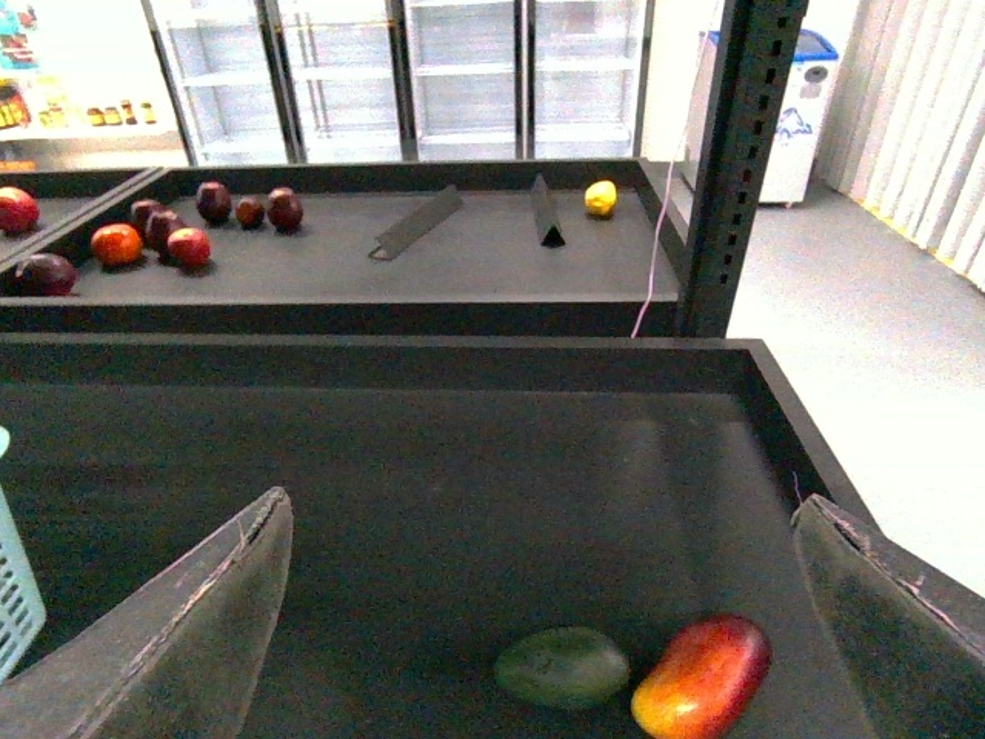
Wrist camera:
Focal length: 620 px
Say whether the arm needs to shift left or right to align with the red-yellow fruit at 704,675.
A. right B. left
A
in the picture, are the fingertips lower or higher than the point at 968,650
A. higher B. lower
A
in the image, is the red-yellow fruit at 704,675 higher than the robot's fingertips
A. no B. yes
A
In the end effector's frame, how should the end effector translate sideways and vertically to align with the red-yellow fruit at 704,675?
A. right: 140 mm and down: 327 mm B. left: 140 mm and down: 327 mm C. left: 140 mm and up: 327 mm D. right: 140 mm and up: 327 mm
A
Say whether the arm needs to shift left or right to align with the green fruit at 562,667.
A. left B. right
B
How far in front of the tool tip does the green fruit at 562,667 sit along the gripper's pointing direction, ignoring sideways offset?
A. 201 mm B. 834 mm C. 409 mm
A
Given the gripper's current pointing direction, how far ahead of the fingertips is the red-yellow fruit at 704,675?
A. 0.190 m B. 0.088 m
A
